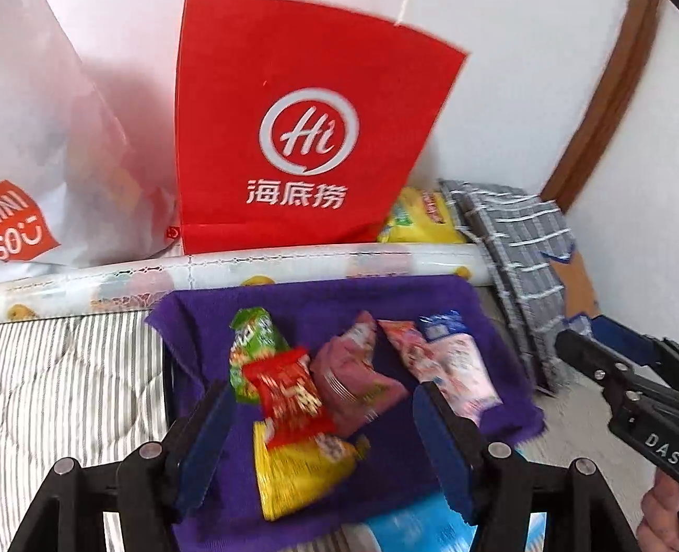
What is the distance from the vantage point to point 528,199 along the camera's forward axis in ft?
1.609

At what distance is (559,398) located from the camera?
13.22 inches

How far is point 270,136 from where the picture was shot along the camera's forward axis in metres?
0.247

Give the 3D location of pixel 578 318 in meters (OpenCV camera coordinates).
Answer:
(0.387, 0.058, 0.409)

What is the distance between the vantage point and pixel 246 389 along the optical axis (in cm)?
23.0

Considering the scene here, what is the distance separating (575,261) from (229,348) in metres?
0.558

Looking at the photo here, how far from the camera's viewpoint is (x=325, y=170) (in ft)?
0.944

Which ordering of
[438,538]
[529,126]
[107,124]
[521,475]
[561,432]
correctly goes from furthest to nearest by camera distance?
[529,126]
[561,432]
[107,124]
[438,538]
[521,475]

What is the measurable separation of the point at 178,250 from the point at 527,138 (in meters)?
0.586

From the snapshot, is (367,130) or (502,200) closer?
(367,130)

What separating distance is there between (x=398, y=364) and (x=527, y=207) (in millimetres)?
384

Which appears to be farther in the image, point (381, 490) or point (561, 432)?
point (561, 432)

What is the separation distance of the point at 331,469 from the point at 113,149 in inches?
12.12

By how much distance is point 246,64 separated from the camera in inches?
7.55

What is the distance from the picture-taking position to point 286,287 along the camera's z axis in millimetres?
291

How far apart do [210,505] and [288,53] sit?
327 mm

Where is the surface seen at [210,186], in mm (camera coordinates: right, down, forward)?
(-115, -83, 266)

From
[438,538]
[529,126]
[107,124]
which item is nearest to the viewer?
[438,538]

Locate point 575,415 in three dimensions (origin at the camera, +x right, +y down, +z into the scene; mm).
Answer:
(331, 181, 323)

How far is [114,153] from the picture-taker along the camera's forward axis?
8.52 inches

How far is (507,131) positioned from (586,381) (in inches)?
16.69

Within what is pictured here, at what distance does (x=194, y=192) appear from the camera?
0.265 meters

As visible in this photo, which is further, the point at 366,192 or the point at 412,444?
the point at 366,192
